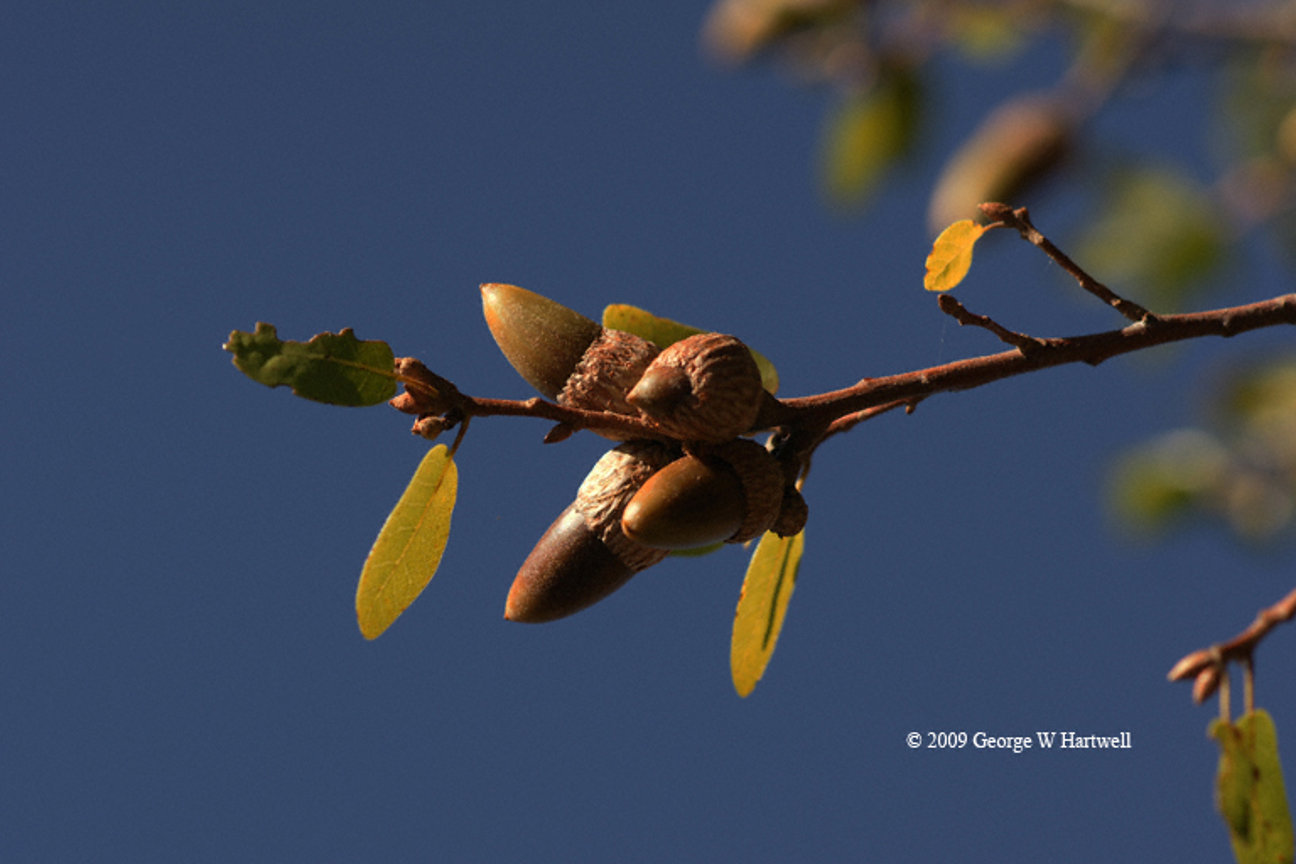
Work out how long the yellow leaf at column 409, row 544 is.
Answer: 1.0 inches
gripper aperture needed for the green acorn at column 566, row 350?
Answer: 0.5 inches
How far does the lateral twig at column 1065, row 260 extend at its longest?
Answer: 1.0 inches
will need to grip the acorn at column 589, row 540, how wide is it
Answer: 0.5 inches
real length of the acorn at column 589, row 540?
Answer: 1.2 inches
What distance separates the yellow leaf at column 409, row 544 from the camera?
Answer: 9.1 inches
What's the camera depth reading for the lateral twig at column 1065, row 260?
Answer: 8.9 inches
